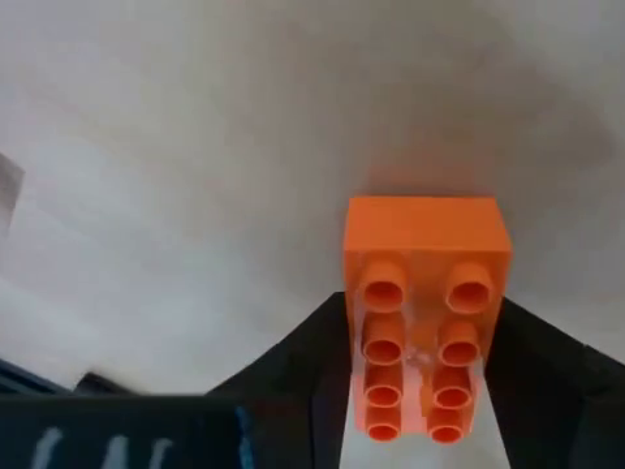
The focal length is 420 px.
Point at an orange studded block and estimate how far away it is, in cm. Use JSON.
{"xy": [426, 242], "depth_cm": 8.1}
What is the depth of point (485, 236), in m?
0.083
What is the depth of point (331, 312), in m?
0.091
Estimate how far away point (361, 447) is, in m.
0.178
